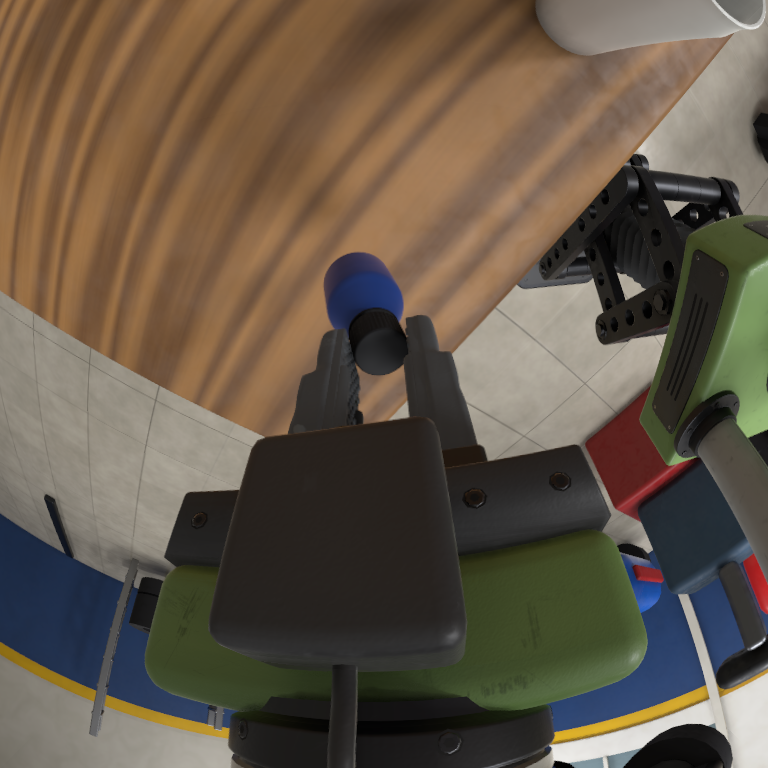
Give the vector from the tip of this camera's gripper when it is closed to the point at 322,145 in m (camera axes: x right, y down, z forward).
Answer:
(-0.046, -0.166, 0.076)

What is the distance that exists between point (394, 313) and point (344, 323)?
0.94 inches

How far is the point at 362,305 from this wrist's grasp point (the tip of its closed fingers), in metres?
0.023

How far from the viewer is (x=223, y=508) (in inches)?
2.94

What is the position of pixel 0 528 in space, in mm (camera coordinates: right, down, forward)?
(-5037, 1898, 2587)

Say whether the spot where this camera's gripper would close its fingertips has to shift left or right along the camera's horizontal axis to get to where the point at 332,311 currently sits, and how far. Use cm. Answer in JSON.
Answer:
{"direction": "left", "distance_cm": 2.4}

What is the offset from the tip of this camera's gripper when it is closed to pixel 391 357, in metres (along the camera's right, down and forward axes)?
(0.004, 0.004, -0.005)

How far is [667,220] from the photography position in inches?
13.00

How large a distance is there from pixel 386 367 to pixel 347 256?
0.253 feet

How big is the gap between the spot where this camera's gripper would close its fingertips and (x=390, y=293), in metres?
0.032

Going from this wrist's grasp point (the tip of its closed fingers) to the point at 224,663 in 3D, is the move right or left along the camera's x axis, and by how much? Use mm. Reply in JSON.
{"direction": "left", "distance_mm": 26}

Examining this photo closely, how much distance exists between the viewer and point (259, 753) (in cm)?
3.1

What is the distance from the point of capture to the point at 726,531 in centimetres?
92.1

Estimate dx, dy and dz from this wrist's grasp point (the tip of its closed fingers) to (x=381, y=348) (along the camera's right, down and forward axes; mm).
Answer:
(0, 0, -8)

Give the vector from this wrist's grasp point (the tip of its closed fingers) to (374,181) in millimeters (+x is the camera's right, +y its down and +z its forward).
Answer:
(-6, -143, 97)

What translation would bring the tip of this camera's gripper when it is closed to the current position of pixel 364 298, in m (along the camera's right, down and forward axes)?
(-0.008, -0.024, 0.007)

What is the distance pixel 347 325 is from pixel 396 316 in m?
0.024

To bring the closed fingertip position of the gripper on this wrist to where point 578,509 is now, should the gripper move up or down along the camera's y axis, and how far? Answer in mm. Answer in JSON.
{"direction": "down", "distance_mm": 39}

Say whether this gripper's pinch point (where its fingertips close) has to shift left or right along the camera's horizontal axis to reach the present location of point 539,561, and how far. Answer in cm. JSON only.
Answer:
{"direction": "right", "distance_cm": 2.8}

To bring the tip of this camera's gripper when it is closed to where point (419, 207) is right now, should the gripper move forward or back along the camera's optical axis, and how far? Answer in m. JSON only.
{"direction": "forward", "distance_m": 0.111}
